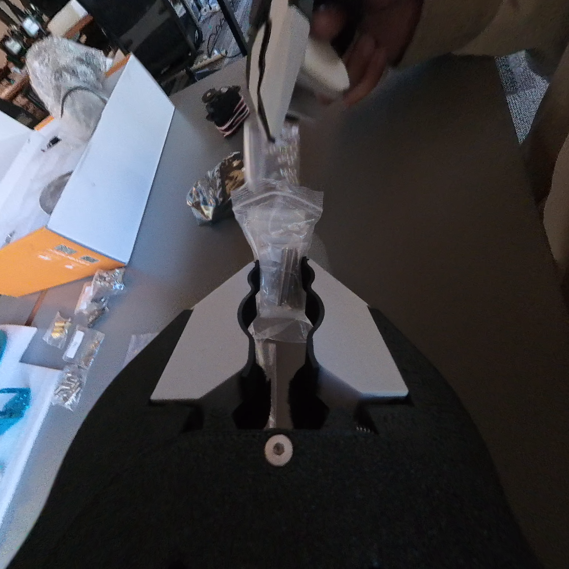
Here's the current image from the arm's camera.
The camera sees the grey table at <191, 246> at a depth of 0.271 meters.
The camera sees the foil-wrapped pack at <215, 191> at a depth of 0.241 meters.
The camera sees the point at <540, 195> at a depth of 0.154 meters.
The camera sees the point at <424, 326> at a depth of 0.148 meters.
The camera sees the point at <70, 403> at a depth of 0.252 meters.
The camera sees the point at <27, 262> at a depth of 0.296 meters.
